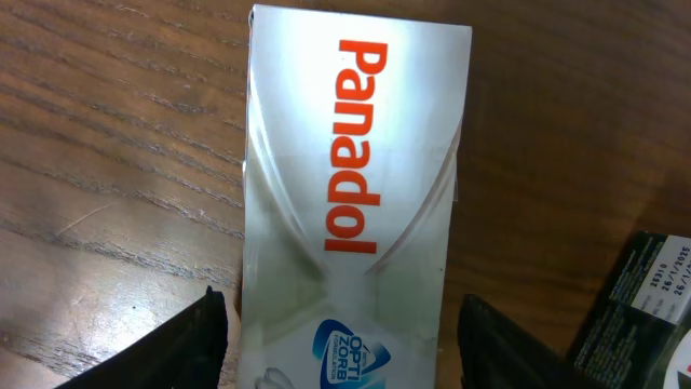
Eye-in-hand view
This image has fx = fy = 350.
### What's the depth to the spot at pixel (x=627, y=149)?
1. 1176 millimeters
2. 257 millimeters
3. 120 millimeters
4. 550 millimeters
3

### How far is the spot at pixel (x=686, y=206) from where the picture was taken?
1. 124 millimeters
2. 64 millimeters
1

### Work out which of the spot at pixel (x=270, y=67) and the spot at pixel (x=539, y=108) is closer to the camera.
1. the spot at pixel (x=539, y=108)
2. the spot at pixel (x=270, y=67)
2

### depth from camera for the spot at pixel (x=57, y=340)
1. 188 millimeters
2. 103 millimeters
2

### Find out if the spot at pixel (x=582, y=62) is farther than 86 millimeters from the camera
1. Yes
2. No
1

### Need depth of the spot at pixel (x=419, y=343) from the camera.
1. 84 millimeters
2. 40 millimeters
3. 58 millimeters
1

